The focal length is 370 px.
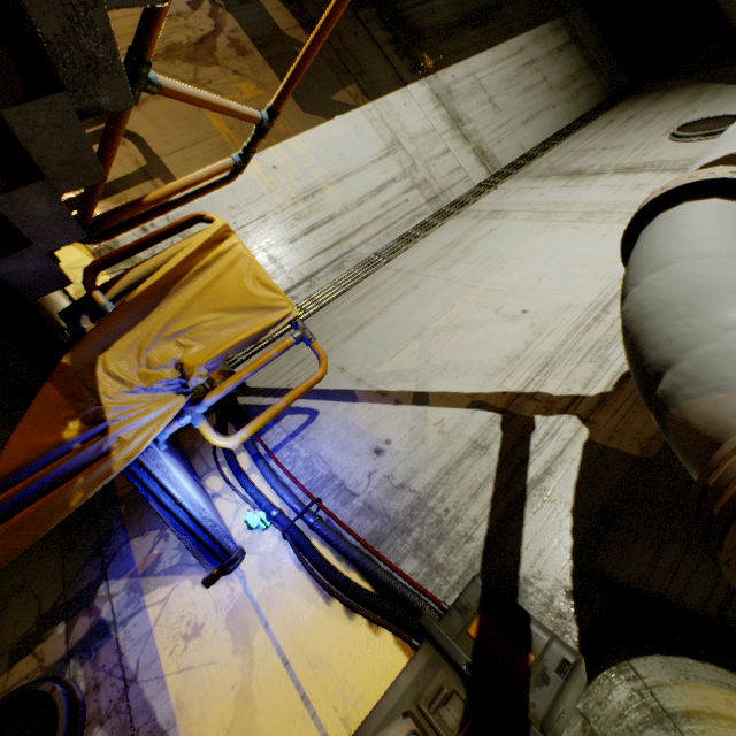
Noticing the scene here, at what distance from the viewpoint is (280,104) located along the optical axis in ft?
8.20

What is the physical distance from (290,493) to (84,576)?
164 cm

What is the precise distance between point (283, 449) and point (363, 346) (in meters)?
1.35

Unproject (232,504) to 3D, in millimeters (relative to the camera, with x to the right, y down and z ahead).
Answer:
(-1011, 1020, 2754)

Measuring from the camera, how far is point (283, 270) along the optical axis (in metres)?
4.96

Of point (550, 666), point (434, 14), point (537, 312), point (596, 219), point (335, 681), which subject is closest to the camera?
point (550, 666)

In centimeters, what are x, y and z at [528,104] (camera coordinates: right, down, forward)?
(316, -520, 725)

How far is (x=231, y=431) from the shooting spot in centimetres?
341

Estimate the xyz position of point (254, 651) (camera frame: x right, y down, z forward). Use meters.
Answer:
(-0.60, 1.50, 1.95)

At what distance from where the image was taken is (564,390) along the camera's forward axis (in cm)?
262

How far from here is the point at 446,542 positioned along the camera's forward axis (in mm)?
2072

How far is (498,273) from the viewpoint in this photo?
4.10 metres

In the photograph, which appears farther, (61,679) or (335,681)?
(61,679)

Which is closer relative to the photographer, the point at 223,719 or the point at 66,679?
the point at 223,719

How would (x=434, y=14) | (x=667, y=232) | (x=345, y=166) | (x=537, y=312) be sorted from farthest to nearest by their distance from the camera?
(x=434, y=14), (x=345, y=166), (x=537, y=312), (x=667, y=232)

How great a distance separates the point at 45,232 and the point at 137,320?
0.70 m

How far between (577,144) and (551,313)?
5.32 metres

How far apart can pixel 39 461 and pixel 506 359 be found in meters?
3.20

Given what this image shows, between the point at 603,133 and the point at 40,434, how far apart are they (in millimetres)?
8900

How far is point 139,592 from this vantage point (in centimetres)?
243

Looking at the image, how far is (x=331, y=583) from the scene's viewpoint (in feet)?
6.66

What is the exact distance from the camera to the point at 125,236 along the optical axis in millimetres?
4363

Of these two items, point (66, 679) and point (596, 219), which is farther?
point (596, 219)
